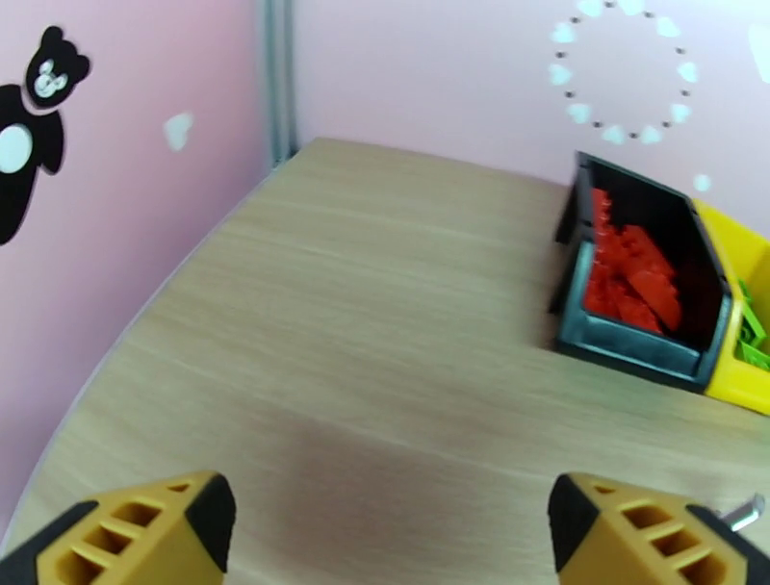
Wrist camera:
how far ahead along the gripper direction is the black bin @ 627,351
0.11 metres

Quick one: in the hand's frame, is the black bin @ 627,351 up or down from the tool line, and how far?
0.04 metres down

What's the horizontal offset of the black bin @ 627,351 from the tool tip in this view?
0.14 metres to the right

